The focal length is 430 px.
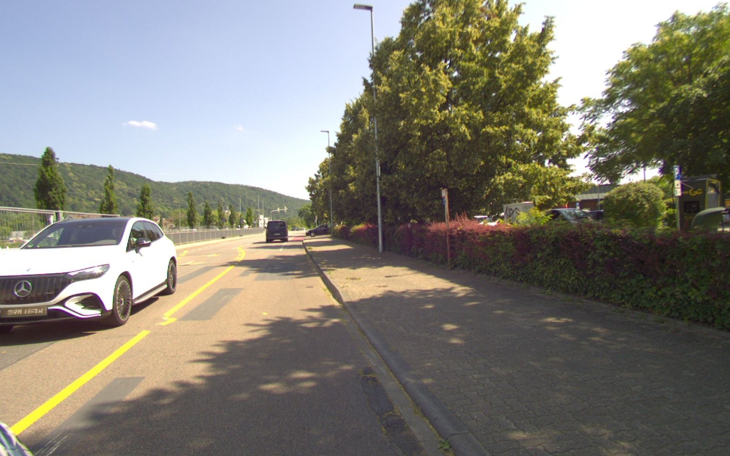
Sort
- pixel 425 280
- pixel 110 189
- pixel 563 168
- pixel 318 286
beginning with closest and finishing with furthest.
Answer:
pixel 425 280
pixel 318 286
pixel 563 168
pixel 110 189

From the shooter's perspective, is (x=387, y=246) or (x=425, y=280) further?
(x=387, y=246)

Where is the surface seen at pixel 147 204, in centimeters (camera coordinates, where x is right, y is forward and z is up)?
(-1896, 3687, 202)

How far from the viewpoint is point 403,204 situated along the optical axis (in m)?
18.5

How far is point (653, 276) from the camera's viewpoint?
18.4 feet

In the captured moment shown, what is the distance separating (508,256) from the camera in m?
8.76

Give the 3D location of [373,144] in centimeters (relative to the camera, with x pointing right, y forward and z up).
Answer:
(35, 1791, 336)

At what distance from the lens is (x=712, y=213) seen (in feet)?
40.4

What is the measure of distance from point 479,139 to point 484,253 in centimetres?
563

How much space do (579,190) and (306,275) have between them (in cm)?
1135

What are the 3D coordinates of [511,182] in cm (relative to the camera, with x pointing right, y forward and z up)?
(462, 1399, 140)

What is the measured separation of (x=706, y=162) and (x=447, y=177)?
35.5 ft

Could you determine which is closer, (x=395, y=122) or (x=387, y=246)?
(x=395, y=122)

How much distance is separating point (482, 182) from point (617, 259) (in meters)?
9.17

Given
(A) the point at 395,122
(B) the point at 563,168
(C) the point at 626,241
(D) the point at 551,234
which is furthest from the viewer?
(B) the point at 563,168

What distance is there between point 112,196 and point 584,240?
31923 mm

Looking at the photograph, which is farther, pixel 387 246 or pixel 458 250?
pixel 387 246

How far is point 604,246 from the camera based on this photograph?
250 inches

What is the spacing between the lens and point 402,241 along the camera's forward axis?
627 inches

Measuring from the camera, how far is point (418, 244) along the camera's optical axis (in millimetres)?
13994

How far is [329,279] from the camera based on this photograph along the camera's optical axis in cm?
1081

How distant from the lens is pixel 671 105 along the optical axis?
18807 millimetres

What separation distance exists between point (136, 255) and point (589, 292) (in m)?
7.23
